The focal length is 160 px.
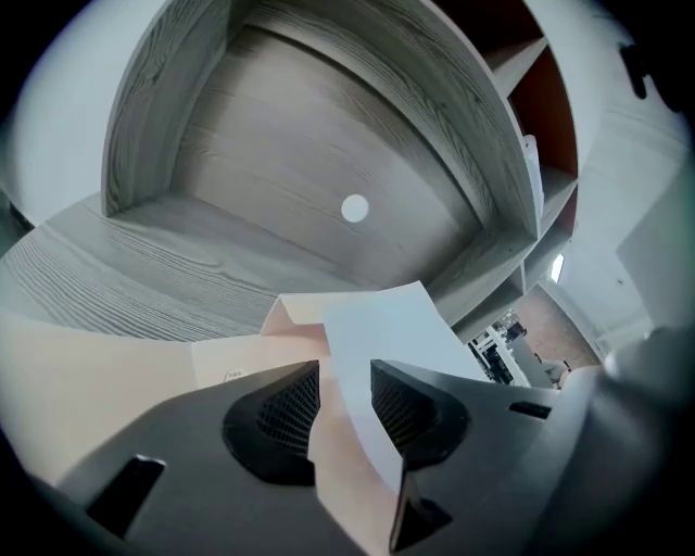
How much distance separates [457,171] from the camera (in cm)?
23.3

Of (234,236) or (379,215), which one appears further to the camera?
(379,215)

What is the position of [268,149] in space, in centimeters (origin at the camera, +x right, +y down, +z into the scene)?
(-11.1, -18.7, 18.4)

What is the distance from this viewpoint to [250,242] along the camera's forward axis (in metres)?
0.213

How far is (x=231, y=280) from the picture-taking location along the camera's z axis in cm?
15.0

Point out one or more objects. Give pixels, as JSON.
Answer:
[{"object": "sheet", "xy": [386, 325]}]

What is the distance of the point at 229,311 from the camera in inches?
5.03

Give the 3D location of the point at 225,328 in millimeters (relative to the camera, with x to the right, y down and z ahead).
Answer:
(-100, 40, 115)

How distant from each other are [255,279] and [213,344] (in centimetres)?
8.8

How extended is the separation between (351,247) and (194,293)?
26.0 cm

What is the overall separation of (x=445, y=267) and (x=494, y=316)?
0.922ft

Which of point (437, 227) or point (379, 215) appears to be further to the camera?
point (437, 227)

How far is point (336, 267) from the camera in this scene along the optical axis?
0.323 m

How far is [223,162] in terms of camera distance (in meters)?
0.177

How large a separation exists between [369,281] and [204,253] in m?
0.317

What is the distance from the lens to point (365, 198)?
0.261 meters

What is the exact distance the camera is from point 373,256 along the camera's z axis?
0.342 m

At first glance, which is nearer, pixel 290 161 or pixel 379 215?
pixel 290 161
